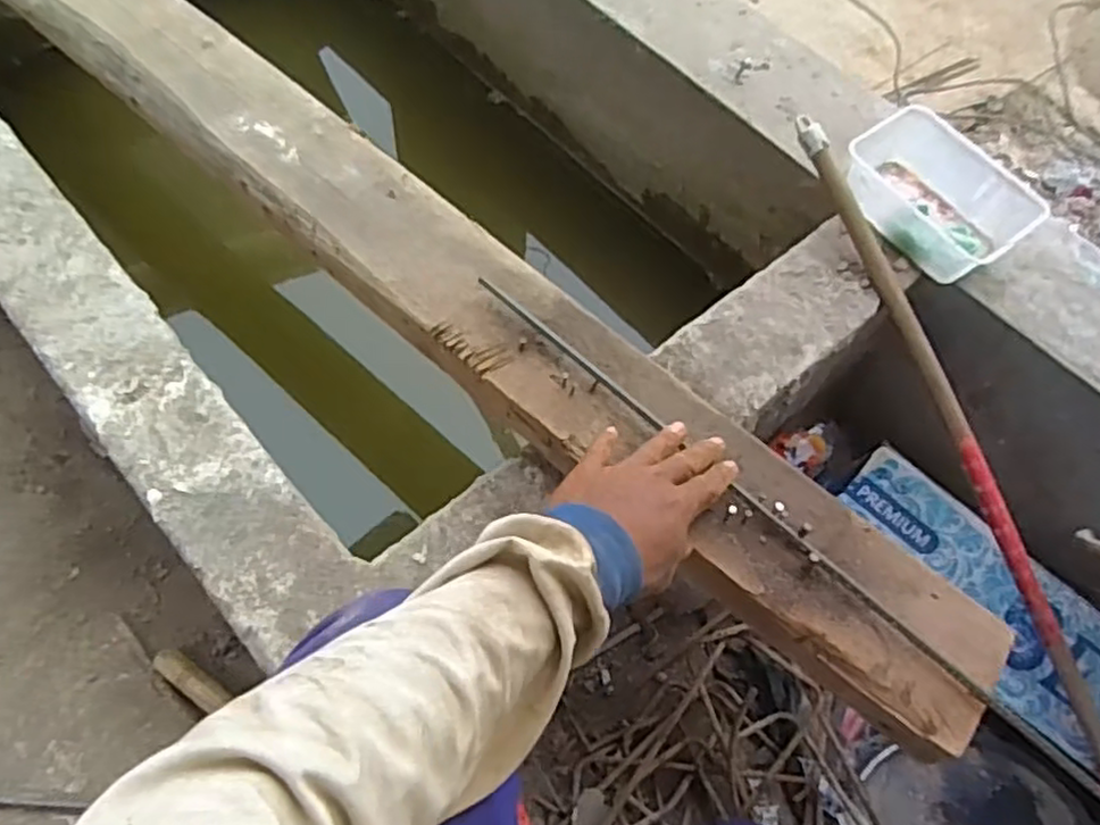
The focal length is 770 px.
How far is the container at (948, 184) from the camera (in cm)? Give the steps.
Edges: (862, 133), (1003, 253)
Real span ≈ 17.9 cm
Apparent span = √((1003 - 862)² + (253 - 133)²) = 185 px
Depth = focal length × real span / apparent span = 770 × 17.9 / 185 = 74.5 cm
